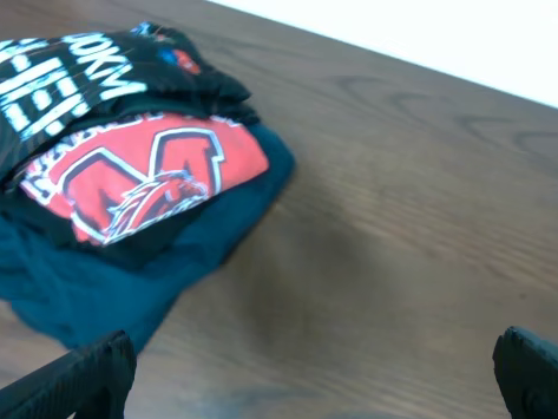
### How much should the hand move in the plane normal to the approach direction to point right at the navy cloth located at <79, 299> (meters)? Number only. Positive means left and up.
(0.187, -0.121)

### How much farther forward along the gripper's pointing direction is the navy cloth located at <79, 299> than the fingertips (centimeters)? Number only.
16.9

